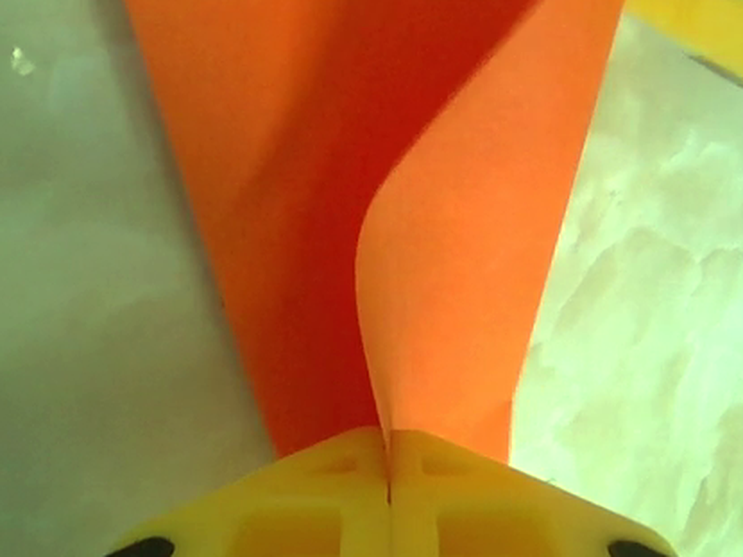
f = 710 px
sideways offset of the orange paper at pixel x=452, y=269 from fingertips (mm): 9 right
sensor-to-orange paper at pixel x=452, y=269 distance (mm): 106
